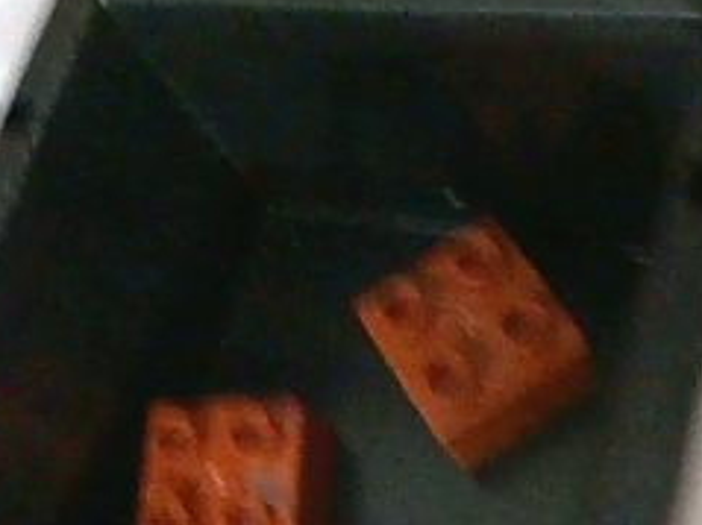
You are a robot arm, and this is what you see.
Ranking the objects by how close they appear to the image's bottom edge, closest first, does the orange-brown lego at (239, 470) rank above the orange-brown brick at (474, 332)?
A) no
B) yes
B) yes
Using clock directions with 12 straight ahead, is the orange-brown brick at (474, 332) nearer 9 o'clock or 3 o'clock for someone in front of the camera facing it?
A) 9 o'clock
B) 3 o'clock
A) 9 o'clock
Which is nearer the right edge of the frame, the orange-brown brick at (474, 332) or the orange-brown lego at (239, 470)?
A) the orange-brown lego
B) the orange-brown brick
B) the orange-brown brick
